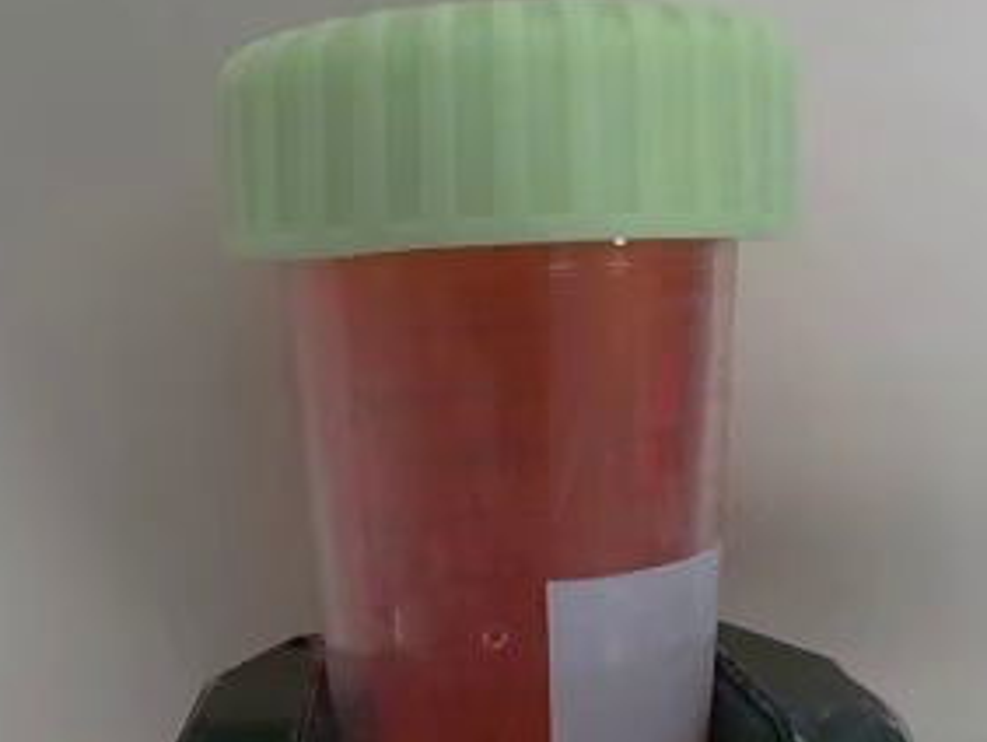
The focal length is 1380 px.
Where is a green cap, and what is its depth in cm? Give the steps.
Location: (470, 120)
Opposite edges: (224, 138), (791, 110)
Size in the image = sqrt((791 - 224)^2 + (138 - 110)^2) = 568 px
Actual size: about 3.1 cm
Depth = focal length * actual size / size in the image = 1380 * 3.1 / 568 = 7.5 cm
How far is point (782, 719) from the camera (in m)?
0.07
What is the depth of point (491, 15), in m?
0.07
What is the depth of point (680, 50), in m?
0.07
